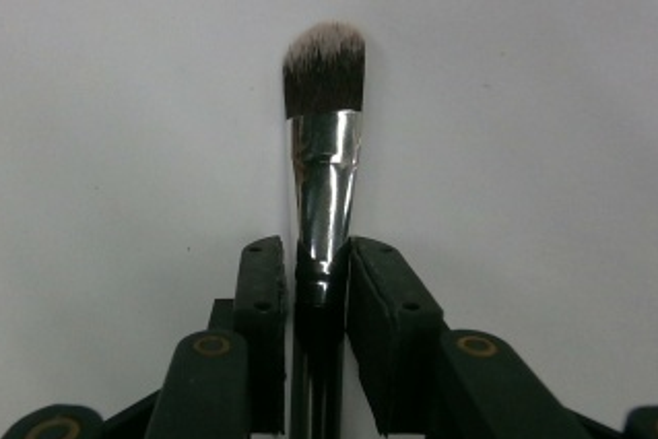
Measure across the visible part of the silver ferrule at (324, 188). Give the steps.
Actual size ≈ 3.7 cm
Edges: (324, 114), (324, 304)
Size in the image = 304 − 114 = 190 px
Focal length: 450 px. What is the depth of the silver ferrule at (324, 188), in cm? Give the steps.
Distance from the camera = focal length × actual size / size in the image = 450 × 3.7 / 190 = 8.8 cm
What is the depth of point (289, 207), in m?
0.113
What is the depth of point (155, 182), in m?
0.114
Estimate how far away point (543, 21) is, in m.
0.115
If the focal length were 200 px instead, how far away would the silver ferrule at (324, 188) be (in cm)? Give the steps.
Distance from the camera = focal length × actual size / size in the image = 200 × 3.7 / 190 = 3.9 cm
